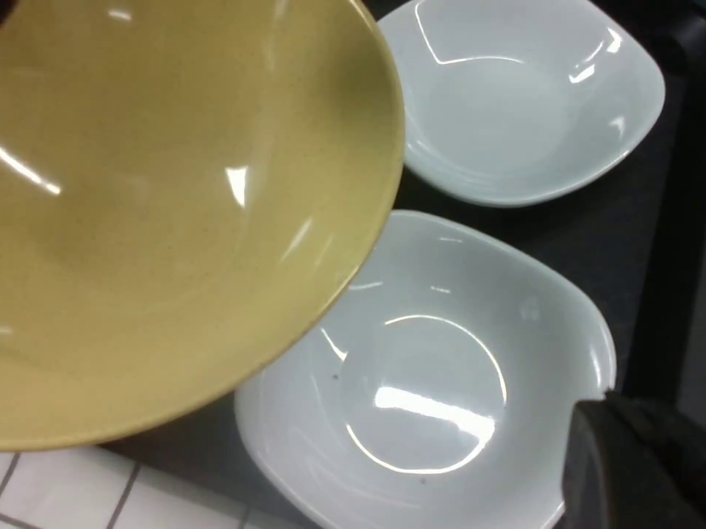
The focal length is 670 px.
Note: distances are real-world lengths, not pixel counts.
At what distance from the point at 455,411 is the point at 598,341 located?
0.204 feet

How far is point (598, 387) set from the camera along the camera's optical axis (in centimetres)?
24.3

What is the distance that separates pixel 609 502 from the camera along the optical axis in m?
0.08

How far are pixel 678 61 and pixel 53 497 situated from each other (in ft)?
1.19

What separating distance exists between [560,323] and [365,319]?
80mm

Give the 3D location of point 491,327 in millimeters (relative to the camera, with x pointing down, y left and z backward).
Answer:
(27, -59, -279)

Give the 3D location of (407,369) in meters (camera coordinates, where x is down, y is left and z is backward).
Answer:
(0.044, -0.023, -0.277)

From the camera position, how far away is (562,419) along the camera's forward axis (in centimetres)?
24.1

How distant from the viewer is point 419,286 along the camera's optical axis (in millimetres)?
290

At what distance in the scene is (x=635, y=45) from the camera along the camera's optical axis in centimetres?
31.5

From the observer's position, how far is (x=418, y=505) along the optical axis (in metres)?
0.24

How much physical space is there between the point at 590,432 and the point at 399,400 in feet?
0.58

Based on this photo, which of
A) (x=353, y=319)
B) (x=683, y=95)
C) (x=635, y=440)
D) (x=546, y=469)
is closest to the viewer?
(x=635, y=440)

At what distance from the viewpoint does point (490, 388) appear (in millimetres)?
271

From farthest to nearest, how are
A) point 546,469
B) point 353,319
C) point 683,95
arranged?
point 683,95 > point 353,319 > point 546,469

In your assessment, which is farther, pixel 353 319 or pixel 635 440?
pixel 353 319

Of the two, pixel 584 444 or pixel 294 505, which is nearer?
pixel 584 444

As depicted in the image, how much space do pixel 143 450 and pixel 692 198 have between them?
257mm

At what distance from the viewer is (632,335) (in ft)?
0.93

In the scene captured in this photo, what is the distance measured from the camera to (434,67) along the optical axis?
347 mm

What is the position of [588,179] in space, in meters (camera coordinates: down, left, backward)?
(-0.037, -0.101, -0.285)
